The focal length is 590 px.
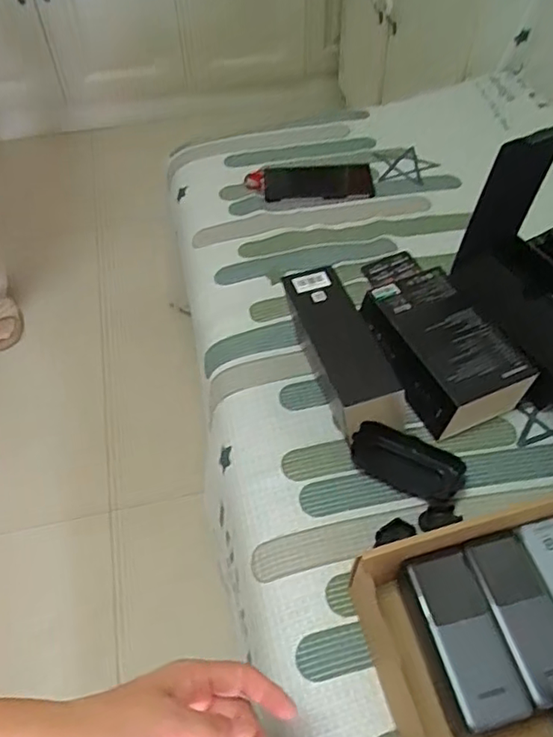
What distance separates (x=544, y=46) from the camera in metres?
1.029

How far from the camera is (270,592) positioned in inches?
20.96

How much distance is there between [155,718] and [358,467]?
12.90 inches

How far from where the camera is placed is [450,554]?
0.500 m

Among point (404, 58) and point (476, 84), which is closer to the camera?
point (476, 84)

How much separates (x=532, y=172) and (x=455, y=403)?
0.255m

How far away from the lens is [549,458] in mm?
608

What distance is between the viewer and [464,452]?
24.14 inches

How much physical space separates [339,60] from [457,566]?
171.2cm

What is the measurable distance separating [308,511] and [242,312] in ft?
0.896

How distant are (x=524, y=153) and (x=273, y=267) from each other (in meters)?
0.335

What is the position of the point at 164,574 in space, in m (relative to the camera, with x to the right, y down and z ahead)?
(-0.197, 0.361, 1.028)

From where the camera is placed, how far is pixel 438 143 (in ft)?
3.250

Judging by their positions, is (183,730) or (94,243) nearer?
(183,730)

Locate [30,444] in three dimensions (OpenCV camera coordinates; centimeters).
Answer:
(-76.7, 23.6, 182.4)

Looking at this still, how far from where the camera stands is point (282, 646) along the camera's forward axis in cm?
50.3

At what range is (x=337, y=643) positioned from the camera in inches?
19.62

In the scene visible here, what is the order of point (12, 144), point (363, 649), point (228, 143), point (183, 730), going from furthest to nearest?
1. point (12, 144)
2. point (228, 143)
3. point (363, 649)
4. point (183, 730)

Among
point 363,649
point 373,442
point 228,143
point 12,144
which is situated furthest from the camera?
point 12,144

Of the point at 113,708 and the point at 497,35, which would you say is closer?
the point at 113,708

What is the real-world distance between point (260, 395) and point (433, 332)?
203mm

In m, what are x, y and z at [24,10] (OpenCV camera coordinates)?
(-0.601, -0.852, 1.396)

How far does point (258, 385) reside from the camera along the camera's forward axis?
0.680 metres
